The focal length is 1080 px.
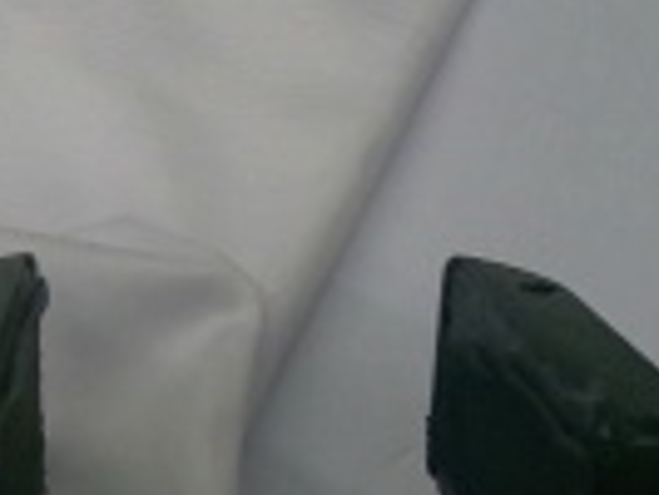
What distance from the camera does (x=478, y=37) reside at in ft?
0.577

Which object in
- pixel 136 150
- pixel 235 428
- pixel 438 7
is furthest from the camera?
pixel 438 7

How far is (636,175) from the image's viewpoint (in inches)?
6.47

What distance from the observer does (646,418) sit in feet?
0.245

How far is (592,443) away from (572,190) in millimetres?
91

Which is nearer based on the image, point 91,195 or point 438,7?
point 91,195

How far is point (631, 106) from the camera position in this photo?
0.566 ft

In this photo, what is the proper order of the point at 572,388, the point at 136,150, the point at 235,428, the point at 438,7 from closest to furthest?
the point at 572,388 < the point at 235,428 < the point at 136,150 < the point at 438,7

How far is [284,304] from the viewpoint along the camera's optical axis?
0.141m

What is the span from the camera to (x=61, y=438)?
0.113 m

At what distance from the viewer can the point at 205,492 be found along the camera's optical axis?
0.123 metres

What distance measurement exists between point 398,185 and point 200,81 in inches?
1.31

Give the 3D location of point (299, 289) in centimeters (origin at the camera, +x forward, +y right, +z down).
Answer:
(14.3, -0.4, 0.6)

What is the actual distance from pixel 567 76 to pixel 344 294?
2.18 inches

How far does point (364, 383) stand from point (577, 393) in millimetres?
61

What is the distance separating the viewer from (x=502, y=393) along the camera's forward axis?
86 mm

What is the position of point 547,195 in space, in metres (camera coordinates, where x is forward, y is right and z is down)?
(0.160, 0.030, -0.007)

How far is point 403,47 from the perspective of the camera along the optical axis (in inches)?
6.76

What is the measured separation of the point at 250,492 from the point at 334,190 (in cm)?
4.7

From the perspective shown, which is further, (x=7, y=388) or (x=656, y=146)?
(x=656, y=146)

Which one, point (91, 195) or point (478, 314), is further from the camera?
point (91, 195)

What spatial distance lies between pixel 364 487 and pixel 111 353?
1.36 inches

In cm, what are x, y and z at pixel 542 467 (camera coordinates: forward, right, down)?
(8.0, 1.5, 1.6)
